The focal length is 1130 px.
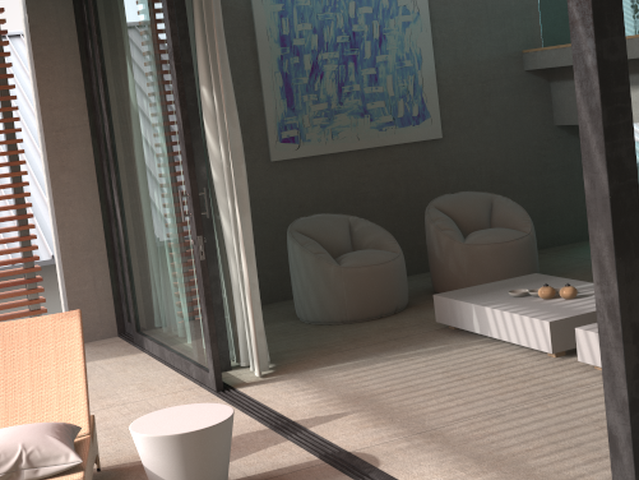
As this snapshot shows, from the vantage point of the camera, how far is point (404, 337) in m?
7.99

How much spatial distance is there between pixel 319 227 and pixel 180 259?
1886 millimetres

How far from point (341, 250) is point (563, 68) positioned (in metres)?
3.24

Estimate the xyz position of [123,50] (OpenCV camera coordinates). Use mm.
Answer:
(-1375, -1333, 7985)

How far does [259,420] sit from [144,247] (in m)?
2.28

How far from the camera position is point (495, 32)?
35.0 ft

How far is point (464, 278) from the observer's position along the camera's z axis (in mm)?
9075

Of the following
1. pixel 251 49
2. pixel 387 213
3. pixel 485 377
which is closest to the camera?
pixel 485 377

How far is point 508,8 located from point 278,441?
19.9 feet

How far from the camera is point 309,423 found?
20.4 feet

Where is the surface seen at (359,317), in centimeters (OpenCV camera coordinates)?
(31, 59, 866)

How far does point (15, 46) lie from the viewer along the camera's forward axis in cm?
1707

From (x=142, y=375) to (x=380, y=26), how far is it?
403cm

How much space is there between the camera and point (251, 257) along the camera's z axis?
7353 millimetres

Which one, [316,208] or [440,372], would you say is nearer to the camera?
[440,372]

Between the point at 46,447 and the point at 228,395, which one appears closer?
the point at 46,447

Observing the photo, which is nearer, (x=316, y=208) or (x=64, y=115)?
(x=64, y=115)

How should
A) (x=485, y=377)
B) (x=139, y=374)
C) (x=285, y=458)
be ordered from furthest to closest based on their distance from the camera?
1. (x=139, y=374)
2. (x=485, y=377)
3. (x=285, y=458)

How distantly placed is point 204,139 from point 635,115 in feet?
14.1

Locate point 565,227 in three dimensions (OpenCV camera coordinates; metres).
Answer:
(2.46, -0.12, 11.15)

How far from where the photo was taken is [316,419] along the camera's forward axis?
20.6ft

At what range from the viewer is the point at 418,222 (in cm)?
1047

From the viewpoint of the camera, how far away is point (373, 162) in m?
10.2
